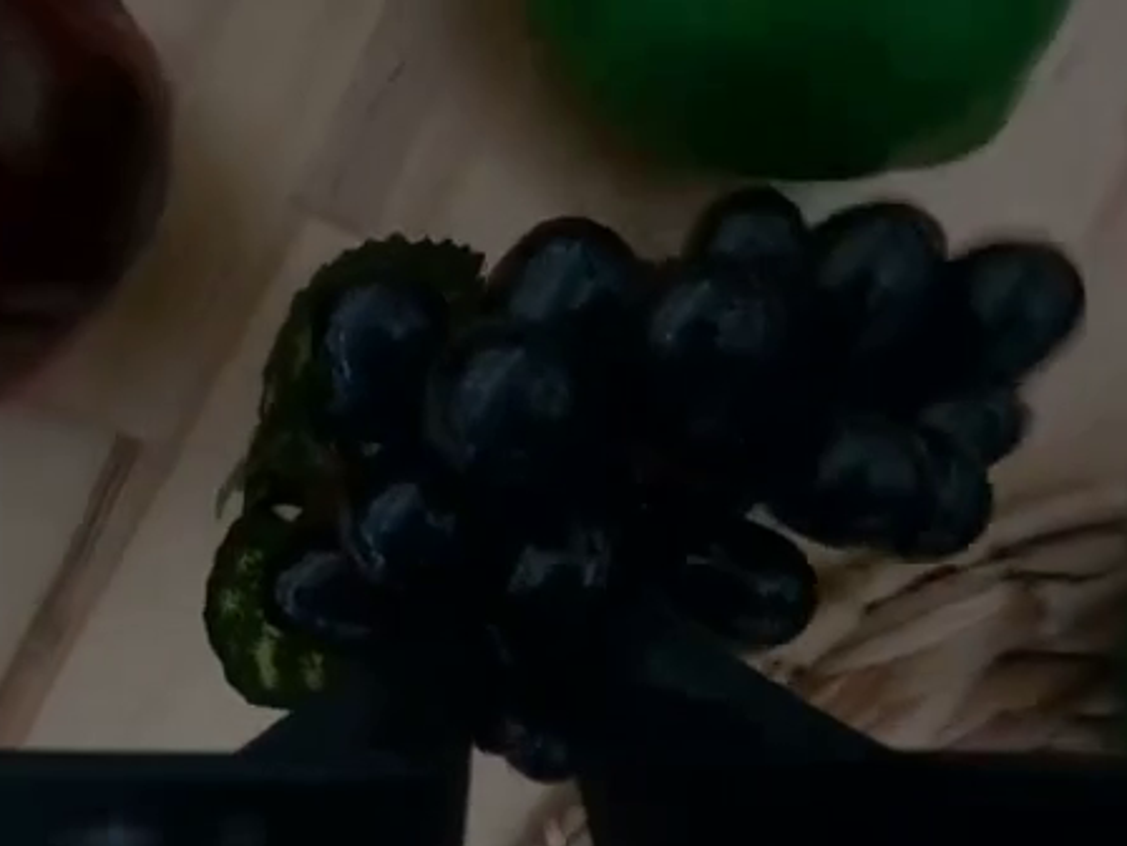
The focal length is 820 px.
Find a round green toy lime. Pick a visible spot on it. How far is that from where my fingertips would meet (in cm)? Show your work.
Where the fingertips would meet: at (526, 603), depth ≈ 11.0 cm
Round green toy lime: at (783, 89), depth ≈ 10.3 cm
Forward = object depth - fingertip depth = 10.3 - 11.0 = -0.7 cm
Right of the fingertips ≈ 3.2 cm
Down from the fingertips ≈ -6.6 cm
Total distance = sqrt(forward^2 + right^2 + down^2) = sqrt((-0.7)^2 + 3.2^2 + (-6.6)^2) = 7.4 cm
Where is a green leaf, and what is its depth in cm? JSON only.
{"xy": [275, 665], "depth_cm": 9.8}
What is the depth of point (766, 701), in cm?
6.7
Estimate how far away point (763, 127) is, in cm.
10.8
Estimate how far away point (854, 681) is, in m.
0.154
